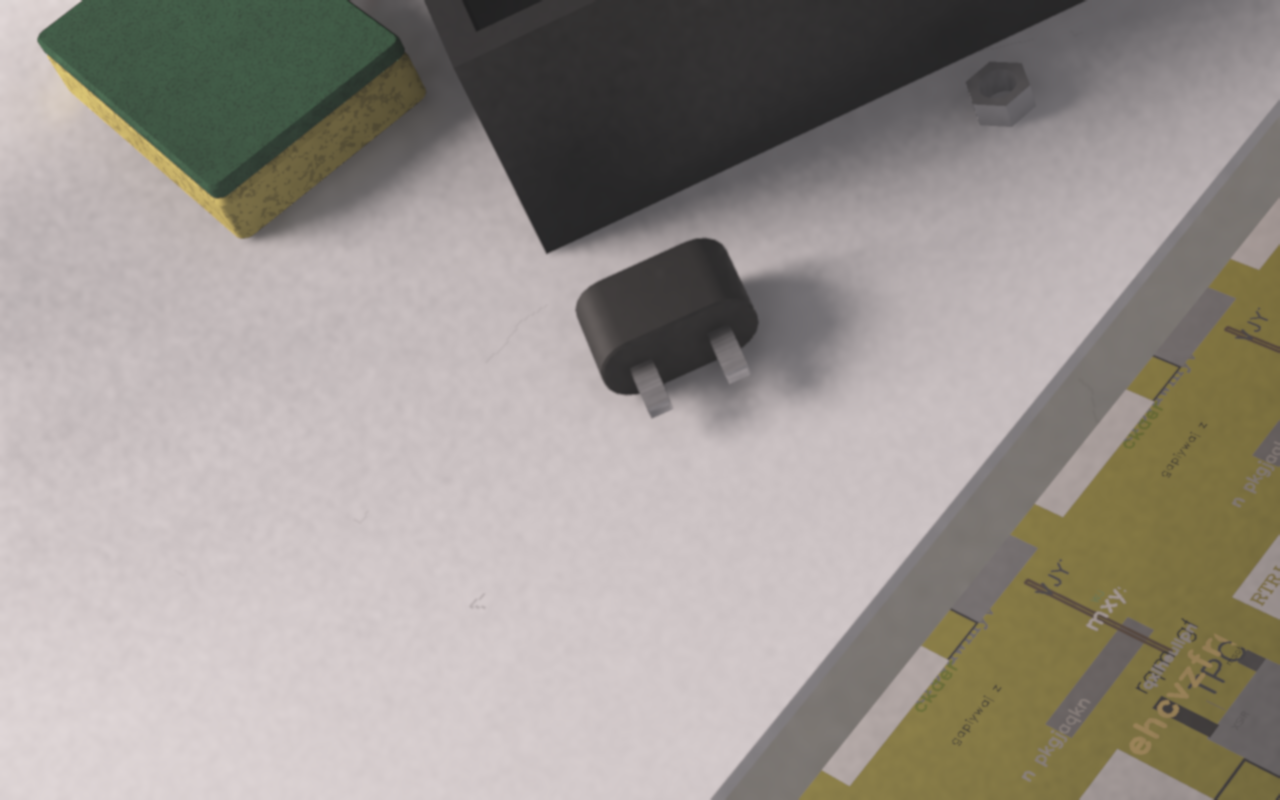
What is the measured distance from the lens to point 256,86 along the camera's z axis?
83.0 cm

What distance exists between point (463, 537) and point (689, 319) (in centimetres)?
8.1

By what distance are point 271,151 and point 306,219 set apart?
24 mm

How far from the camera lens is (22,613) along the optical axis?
30.00 inches

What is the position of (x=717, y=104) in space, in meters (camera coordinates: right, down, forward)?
(0.021, -0.081, 0.768)

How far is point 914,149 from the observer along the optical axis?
2.520 feet

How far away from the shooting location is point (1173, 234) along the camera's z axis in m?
0.723

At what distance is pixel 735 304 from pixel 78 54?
0.832 ft

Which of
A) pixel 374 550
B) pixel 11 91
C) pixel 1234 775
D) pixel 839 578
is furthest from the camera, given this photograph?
pixel 1234 775

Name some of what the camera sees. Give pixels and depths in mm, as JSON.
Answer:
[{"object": "nut", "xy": [997, 83], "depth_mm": 769}, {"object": "sponge", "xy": [236, 91], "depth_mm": 832}]

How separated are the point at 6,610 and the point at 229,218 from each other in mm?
133

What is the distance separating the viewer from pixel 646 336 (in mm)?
728

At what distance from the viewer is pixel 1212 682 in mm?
1735

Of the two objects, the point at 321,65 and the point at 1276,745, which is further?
the point at 1276,745

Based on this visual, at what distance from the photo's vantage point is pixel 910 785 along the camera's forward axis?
1.755 metres

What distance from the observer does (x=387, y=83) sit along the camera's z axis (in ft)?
2.717

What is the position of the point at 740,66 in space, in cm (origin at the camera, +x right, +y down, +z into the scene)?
(2.7, -9.0, 76.1)

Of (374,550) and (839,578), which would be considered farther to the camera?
(374,550)
